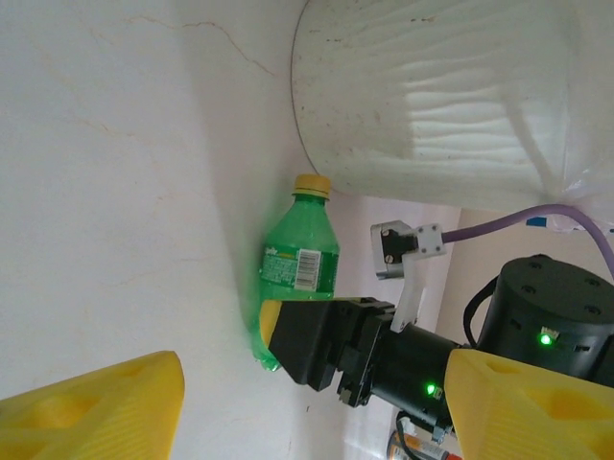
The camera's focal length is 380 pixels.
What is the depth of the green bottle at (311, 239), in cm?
31.0
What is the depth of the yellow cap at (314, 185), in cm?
32.2
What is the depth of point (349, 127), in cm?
29.7
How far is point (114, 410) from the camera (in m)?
0.06
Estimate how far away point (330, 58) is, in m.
0.31
